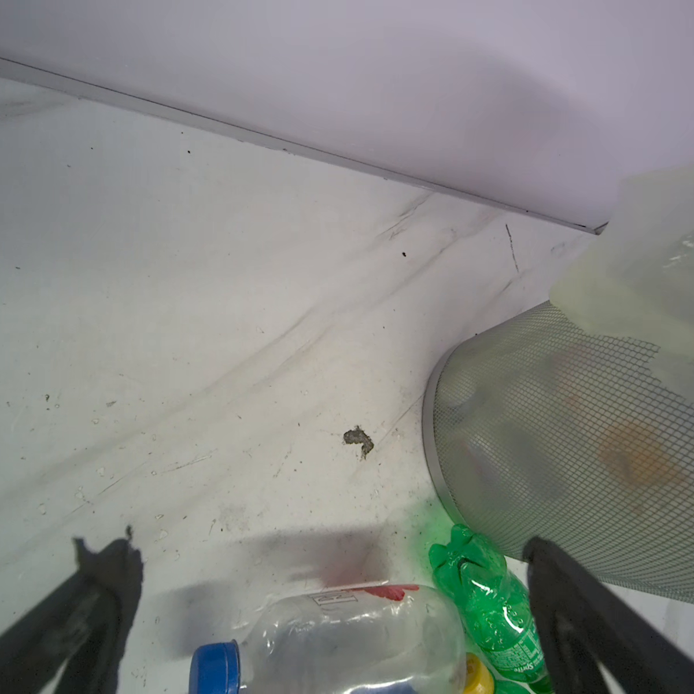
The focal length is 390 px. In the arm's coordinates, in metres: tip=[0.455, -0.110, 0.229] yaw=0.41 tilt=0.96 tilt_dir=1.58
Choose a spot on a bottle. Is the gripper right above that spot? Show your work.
Bottle: at (375, 639)
Going straight down, the gripper lands at: (188, 530)
Error right in the image ≈ 0.115 m
Error up in the image ≈ -0.061 m
Image right, in the arm's axes = (cos(yaw), sin(yaw)) = (cos(0.41), sin(0.41)) = (0.917, 0.399)
Image up, in the arm's axes = (-sin(yaw), cos(yaw)) = (-0.399, 0.917)
Move = error right * image right + error up * image up = 0.115 * (0.917, 0.399) + (-0.061) * (-0.399, 0.917) = (0.130, -0.010) m
Target = tip + move = (0.455, -0.110) + (0.130, -0.010) = (0.585, -0.120) m
Distance to move = sqrt(0.130^2 + (-0.010)^2) = 0.130 m
Lined up (within 0.02 m)? 0.130 >= 0.02, so no
